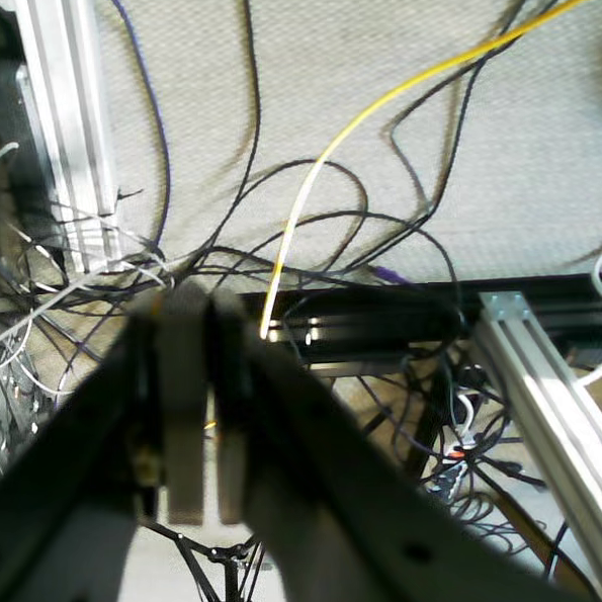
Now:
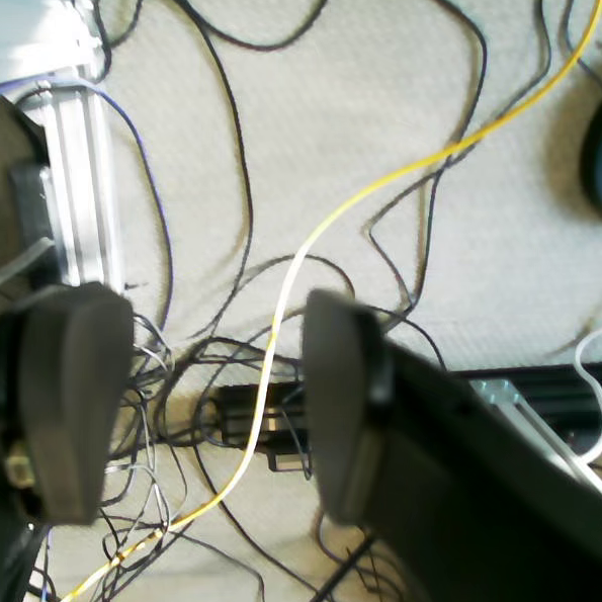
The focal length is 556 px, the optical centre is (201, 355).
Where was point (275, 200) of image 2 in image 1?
[287, 97]
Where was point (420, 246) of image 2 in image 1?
[445, 150]
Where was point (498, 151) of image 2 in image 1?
[553, 36]
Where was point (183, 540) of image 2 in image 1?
hidden
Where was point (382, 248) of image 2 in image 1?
[403, 152]
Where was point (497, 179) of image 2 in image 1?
[544, 74]
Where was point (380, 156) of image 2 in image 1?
[413, 45]
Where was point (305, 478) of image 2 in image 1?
hidden
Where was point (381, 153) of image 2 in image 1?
[414, 41]
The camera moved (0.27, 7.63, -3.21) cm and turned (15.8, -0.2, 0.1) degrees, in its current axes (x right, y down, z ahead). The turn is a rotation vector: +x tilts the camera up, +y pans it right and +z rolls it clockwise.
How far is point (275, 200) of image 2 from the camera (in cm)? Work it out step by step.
Same point in image 1: (287, 97)
Lens distortion: small
Without the rotation = (287, 97) rotated by (-15.8, 0.2, -0.1) degrees = (282, 266)
Disparity in y = 266 - 200 = 66 px
Pixels from centre = 266 - 355 = -89 px
Depth = (focal length * move down - pixels from centre * move ahead) / disparity = (556 * 7.63 - (-89) * (-3.21)) / 66 = (4242.28 - 285.69) / 66 = 3956.59 / 66 = 59.9 cm
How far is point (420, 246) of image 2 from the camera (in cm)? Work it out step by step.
Same point in image 1: (445, 150)
Lens distortion: small
Without the rotation = (445, 150) rotated by (-15.8, 0.2, -0.1) degrees = (433, 311)
Disparity in y = 311 - 246 = 65 px
Pixels from centre = 311 - 355 = -44 px
Depth = (focal length * move down - pixels from centre * move ahead) / disparity = (556 * 7.63 - (-44) * (-3.21)) / 65 = (4242.28 - 141.24) / 65 = 4101.04 / 65 = 63.1 cm
